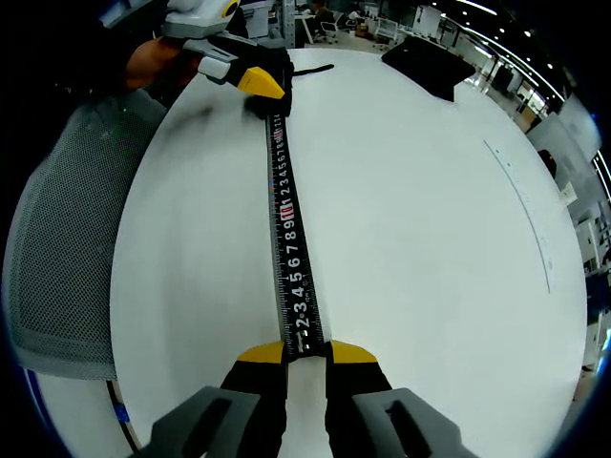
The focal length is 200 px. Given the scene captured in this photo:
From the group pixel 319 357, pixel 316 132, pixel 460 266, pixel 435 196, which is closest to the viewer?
pixel 319 357

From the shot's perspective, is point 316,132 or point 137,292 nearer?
point 137,292

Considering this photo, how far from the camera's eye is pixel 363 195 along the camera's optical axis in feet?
0.550

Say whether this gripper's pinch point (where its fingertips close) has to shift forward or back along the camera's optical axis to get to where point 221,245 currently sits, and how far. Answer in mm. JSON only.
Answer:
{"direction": "forward", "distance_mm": 25}

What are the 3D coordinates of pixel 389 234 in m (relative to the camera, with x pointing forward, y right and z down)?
(0.155, 0.067, -0.007)

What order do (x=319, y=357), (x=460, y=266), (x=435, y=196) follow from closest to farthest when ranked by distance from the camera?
(x=319, y=357) < (x=460, y=266) < (x=435, y=196)

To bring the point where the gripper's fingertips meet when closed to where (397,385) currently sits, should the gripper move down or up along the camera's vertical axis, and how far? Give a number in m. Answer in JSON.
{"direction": "down", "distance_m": 0.046}

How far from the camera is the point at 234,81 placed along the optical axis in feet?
0.484

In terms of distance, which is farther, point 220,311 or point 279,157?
point 279,157

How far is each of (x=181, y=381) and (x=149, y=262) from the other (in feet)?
0.350

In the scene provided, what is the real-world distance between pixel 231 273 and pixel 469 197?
255 mm

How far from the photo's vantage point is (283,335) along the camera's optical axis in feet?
0.418

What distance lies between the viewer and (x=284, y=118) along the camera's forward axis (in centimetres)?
20.0

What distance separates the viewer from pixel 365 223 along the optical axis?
0.158m

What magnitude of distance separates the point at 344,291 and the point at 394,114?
24.4cm

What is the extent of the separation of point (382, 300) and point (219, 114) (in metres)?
0.290

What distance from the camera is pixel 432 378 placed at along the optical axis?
4.45 inches

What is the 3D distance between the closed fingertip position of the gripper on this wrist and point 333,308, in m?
0.023

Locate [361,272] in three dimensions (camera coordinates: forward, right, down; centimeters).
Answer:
(14.4, 4.0, 2.2)

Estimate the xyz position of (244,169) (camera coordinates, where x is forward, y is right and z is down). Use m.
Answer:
(0.177, -0.059, -0.069)

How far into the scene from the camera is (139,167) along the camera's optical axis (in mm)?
188

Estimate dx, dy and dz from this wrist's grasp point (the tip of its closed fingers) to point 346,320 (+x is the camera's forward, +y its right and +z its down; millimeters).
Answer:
(7, 23, -8)

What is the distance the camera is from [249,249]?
14.9 cm

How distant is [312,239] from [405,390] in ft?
0.392

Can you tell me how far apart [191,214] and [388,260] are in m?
0.171

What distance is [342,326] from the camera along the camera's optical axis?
130mm

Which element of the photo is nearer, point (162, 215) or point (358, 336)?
point (358, 336)
